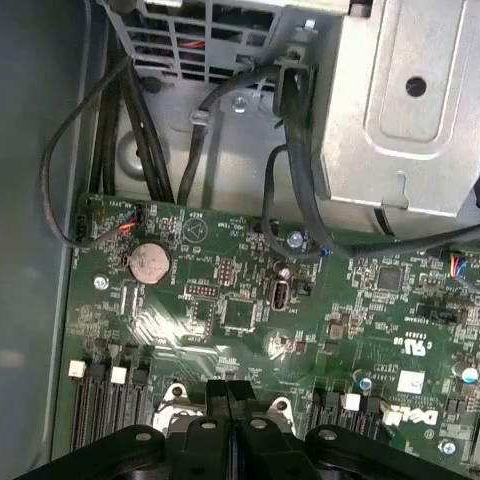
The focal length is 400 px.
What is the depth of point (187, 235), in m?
0.20
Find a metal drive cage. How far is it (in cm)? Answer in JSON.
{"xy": [405, 100], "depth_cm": 11.6}
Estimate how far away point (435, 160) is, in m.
0.12
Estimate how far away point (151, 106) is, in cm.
21.5
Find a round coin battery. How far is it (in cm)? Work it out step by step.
Pixel: (150, 262)
Opposite edges: (134, 277), (164, 248)
Span in the image = sqrt((164 - 134)**2 + (277 - 248)**2) = 42 px
Real span ~ 2.1 cm
Distance = focal length * real span / span in the image = 400 * 2.1 / 42 = 20.0 cm
